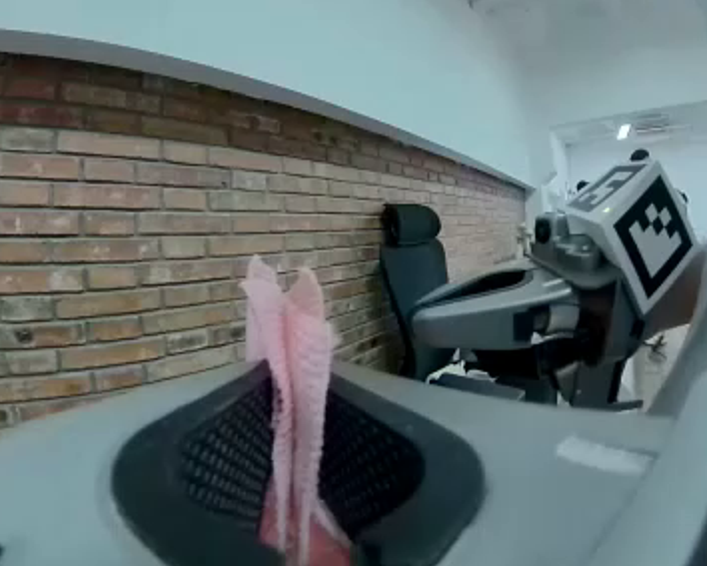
Question: Figure out whether pixel (14, 185) or pixel (482, 203) is nearer the camera.
A) pixel (14, 185)
B) pixel (482, 203)
Answer: A

Question: How far is pixel (550, 157) from where the picture was taken?
A) 312.9 cm
B) 629.8 cm
Answer: A

Question: Of pixel (336, 121) and pixel (532, 299), which lies nearer to the camera?
A) pixel (532, 299)
B) pixel (336, 121)
Answer: A

Question: distance from camera to pixel (20, 203)?
A) 14.9 cm
B) 54.0 cm
C) 35.2 cm
D) 22.9 cm
Answer: C

Question: What distance is pixel (240, 169) from the camera at?
A) 141.3 cm
B) 72.0 cm
Answer: B

Question: Let me check the distance from pixel (20, 203) to pixel (336, 121).
A) 96.0 cm
B) 66.7 cm
Answer: A

